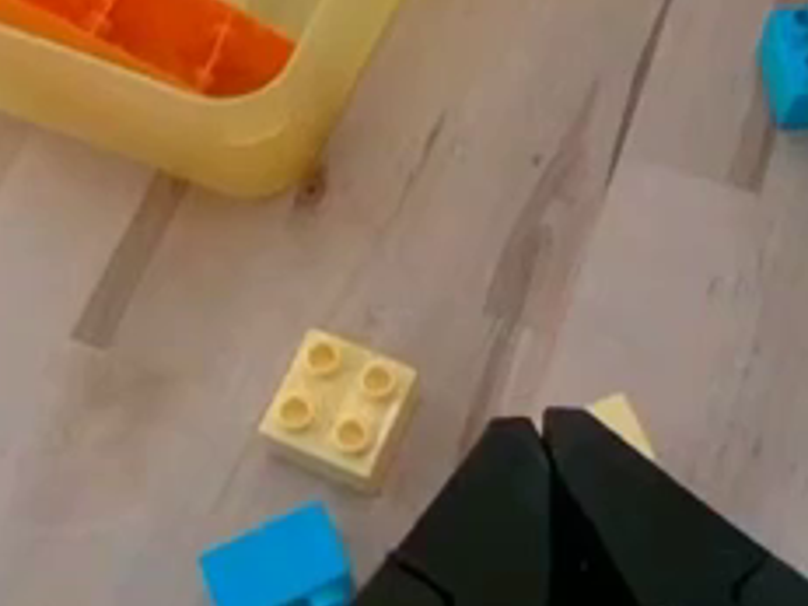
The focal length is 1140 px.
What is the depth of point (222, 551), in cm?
26.7
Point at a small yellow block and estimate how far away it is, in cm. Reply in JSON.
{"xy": [337, 411], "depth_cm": 29.4}
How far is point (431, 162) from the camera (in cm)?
34.8
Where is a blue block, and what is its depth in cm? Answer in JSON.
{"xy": [274, 576], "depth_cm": 26.4}
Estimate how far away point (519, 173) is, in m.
0.346
